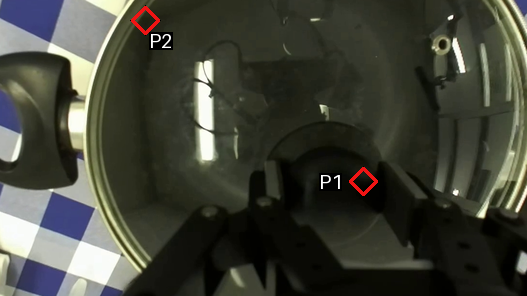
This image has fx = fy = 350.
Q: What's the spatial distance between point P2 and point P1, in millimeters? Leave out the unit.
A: 136
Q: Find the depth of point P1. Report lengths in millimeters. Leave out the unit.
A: 148
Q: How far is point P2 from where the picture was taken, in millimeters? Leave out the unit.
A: 183
